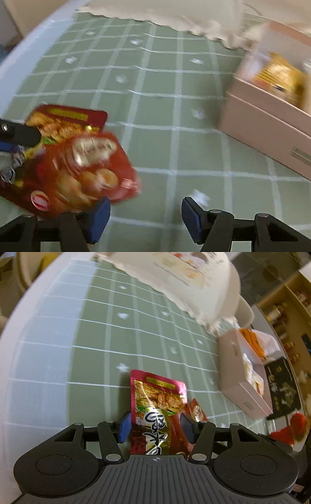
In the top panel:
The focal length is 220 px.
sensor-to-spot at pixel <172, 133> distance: 218 millimeters
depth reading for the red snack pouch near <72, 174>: 150 millimeters
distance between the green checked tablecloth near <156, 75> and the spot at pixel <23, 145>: 185 millimeters
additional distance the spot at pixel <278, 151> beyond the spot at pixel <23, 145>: 25 millimeters
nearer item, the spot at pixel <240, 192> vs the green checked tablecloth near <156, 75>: the spot at pixel <240, 192>
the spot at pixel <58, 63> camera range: 318 millimeters
